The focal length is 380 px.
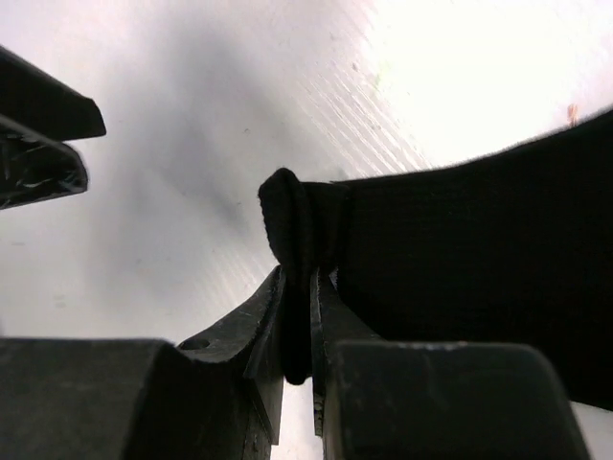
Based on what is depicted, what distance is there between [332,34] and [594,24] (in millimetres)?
86

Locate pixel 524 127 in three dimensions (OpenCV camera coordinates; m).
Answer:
(0.067, -0.032, 0.119)

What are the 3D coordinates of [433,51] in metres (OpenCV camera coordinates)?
(0.042, -0.062, 0.131)

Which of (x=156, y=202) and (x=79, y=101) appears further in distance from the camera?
(x=156, y=202)

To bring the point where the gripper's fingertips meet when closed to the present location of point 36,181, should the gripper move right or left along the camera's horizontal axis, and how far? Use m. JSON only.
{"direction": "left", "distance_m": 0.073}

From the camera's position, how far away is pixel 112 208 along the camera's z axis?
0.723ft

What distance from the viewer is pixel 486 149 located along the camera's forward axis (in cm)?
12.4

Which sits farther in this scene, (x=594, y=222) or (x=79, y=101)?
(x=79, y=101)

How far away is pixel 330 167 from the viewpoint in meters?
0.152

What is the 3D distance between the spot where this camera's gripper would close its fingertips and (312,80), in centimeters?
8.0

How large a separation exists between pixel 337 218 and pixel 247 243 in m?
0.053

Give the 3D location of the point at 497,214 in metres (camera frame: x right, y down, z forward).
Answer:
(0.058, -0.004, 0.118)

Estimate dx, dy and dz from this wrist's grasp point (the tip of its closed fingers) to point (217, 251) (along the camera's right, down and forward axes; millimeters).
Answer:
(-41, -7, 33)

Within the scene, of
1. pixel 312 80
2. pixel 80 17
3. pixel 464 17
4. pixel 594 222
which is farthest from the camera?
pixel 80 17

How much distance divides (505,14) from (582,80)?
0.105 feet

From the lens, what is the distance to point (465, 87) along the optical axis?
0.415 feet

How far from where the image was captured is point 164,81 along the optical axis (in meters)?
0.196

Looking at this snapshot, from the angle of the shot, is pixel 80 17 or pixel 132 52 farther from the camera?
pixel 80 17

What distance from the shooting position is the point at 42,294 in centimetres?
26.2

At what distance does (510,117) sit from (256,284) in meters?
0.120

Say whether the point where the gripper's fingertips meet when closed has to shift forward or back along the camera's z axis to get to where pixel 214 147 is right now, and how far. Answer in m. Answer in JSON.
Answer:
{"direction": "forward", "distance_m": 0.032}

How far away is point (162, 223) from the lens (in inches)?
7.87

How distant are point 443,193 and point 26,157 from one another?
0.125 metres

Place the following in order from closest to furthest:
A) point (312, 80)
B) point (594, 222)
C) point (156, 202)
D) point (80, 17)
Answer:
point (594, 222)
point (312, 80)
point (156, 202)
point (80, 17)

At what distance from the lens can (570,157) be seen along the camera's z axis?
0.354ft

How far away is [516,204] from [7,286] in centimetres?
34.9

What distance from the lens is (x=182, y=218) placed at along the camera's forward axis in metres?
0.193
